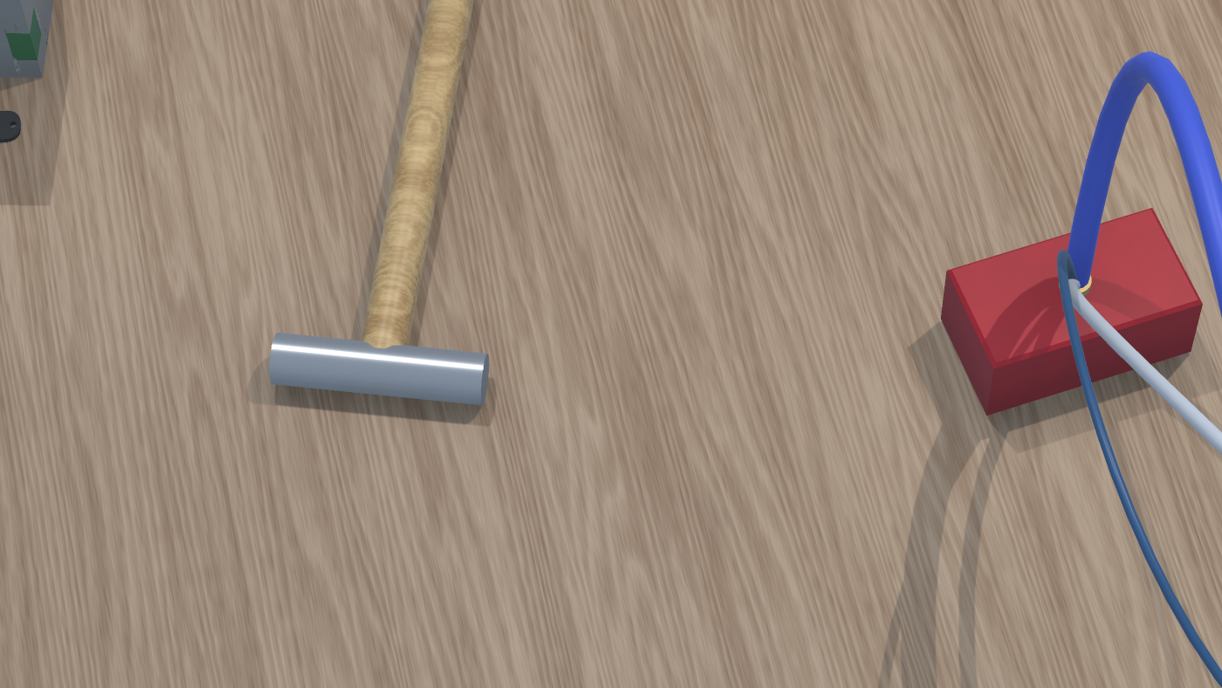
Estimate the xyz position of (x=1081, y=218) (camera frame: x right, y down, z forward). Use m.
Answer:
(0.234, -0.062, 1.606)

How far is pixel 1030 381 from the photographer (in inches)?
64.78

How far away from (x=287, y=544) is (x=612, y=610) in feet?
0.552

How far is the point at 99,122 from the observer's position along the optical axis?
1.772 metres

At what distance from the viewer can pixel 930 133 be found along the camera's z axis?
1.756m

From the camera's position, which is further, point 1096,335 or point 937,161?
point 937,161

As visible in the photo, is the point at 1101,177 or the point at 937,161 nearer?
the point at 1101,177

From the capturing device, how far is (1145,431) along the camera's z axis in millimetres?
1655

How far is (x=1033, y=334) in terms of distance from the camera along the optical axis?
1.628 meters

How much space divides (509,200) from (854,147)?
0.189 metres

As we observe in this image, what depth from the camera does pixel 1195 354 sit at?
167.9 cm

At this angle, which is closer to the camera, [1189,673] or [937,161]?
[1189,673]

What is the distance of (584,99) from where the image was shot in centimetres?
177.3

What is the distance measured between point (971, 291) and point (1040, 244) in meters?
0.046

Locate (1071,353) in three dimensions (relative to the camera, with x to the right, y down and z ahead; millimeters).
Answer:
(233, 5, 1635)

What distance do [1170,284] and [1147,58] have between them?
21.0 centimetres

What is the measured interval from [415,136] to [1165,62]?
1.487 feet

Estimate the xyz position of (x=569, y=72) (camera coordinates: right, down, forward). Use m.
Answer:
(-0.023, -0.150, 1.783)

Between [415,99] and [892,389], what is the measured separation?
305 mm

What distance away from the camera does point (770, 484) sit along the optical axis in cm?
164.4

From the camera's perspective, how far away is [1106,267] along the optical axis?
64.91 inches
